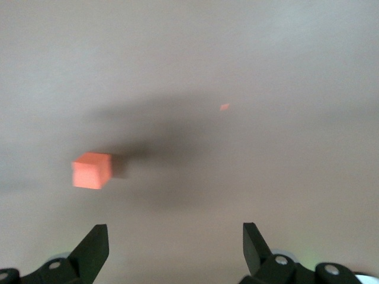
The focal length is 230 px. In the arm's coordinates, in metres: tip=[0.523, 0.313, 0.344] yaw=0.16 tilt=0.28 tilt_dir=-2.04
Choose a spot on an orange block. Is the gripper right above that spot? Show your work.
Orange block: pixel (92, 170)
Going straight down, the gripper lands at: (211, 115)
Offset right in the picture ≈ -0.253 m
Offset up in the picture ≈ -0.109 m
Picture right, in the arm's axes = (cos(yaw), sin(yaw)) = (cos(0.16), sin(0.16)) = (0.987, 0.159)
Picture up, in the arm's axes = (-sin(yaw), cos(yaw)) = (-0.159, 0.987)
Move = offset right × picture right + offset up × picture up = -0.253 × (0.987, 0.159) + (-0.109) × (-0.159, 0.987) = (-0.232, -0.148) m
Target = tip + move = (0.523, 0.313) + (-0.232, -0.148) = (0.291, 0.165) m
Distance to move = √((-0.232)² + (-0.148)²) = 0.275 m
Lined up (within 0.02 m)? 0.275 ≥ 0.02, so no
